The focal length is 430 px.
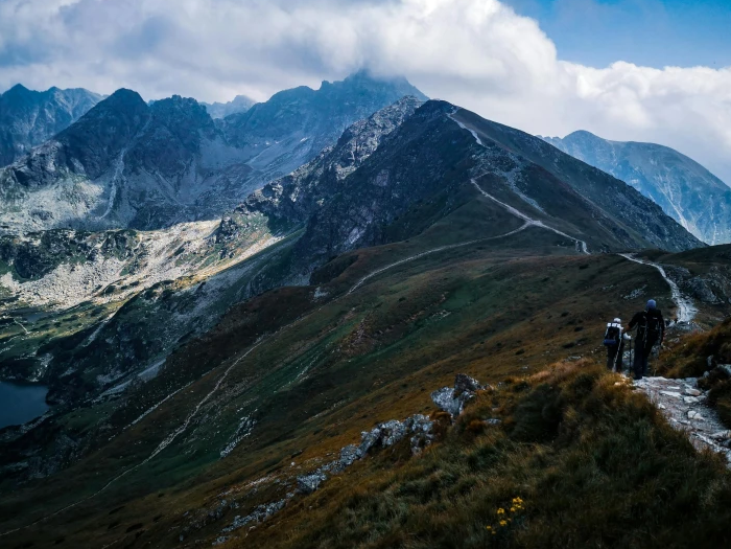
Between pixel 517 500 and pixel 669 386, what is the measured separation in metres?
9.31

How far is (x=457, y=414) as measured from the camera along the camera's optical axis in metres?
22.5

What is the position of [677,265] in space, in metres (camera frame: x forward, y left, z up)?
(76.09, -55.65, 1.65)

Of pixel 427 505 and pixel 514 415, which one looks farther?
pixel 514 415

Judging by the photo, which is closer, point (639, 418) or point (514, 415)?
point (639, 418)

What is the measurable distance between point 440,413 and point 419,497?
11913 millimetres

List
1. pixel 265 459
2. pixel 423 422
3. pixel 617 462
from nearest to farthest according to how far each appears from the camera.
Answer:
pixel 617 462
pixel 423 422
pixel 265 459

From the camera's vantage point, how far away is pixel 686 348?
1965 cm

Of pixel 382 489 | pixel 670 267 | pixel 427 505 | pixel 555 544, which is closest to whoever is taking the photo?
pixel 555 544

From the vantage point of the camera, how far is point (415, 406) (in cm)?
4944

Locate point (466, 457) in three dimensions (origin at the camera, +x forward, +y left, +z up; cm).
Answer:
(1490, -350, -634)

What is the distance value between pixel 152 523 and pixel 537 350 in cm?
5511

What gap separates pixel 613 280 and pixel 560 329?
22.3m

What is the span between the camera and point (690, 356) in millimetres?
18532

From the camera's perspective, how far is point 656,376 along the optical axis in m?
18.0

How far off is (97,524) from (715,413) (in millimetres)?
91835

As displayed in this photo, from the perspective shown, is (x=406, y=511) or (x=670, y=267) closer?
(x=406, y=511)

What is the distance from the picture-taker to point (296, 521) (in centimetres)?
2156

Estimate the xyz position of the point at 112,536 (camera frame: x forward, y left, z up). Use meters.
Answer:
(62.16, 36.40, -37.69)

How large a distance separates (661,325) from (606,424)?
9.74 meters

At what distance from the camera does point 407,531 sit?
1188 centimetres

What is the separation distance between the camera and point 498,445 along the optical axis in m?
14.7

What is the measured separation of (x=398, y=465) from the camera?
21311 mm
